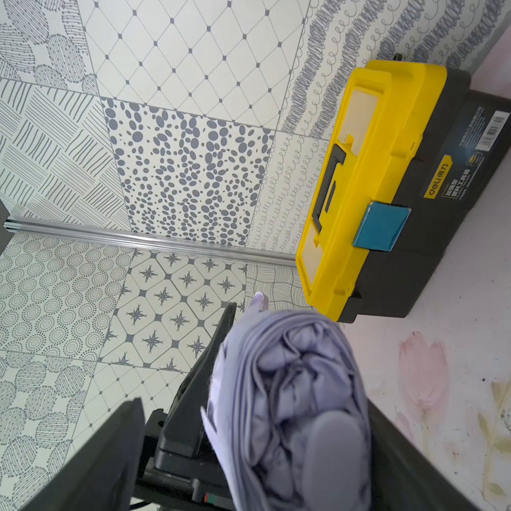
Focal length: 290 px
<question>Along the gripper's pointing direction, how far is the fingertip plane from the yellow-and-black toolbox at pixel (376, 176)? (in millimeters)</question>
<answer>303 millimeters.</answer>
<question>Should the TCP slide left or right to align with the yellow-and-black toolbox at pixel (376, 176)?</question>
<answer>Right.</answer>
